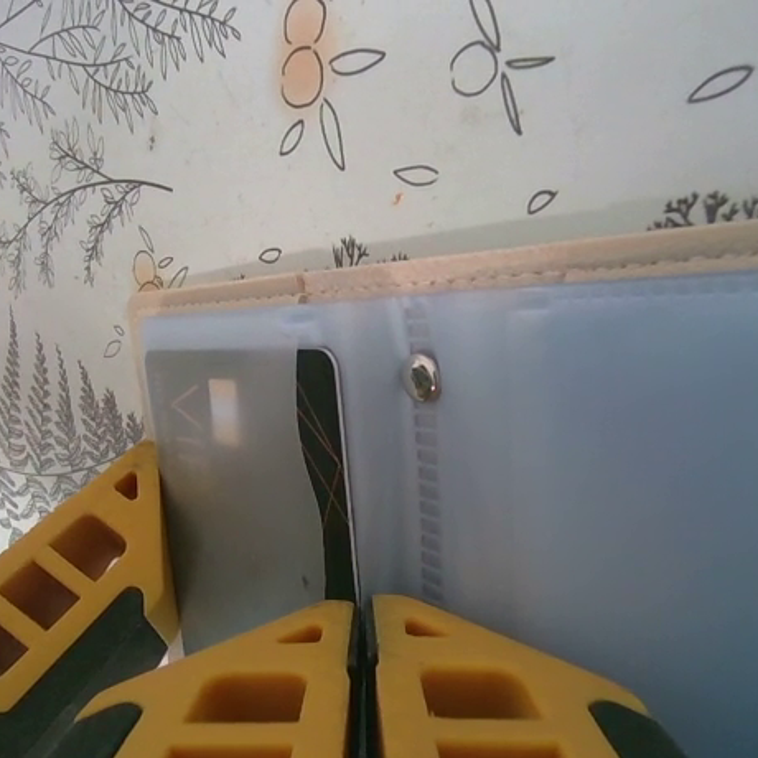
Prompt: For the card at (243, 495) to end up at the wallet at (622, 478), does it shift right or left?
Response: Right.

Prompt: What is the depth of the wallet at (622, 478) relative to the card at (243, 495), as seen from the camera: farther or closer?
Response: Closer.

